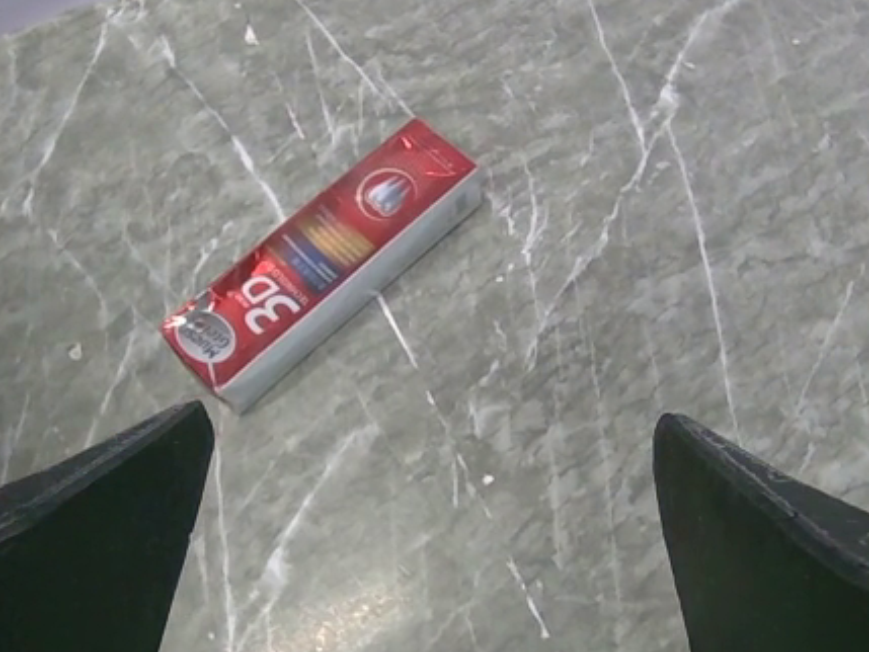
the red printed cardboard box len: 19.4 cm
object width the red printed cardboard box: 6.5 cm
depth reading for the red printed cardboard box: 44.6 cm
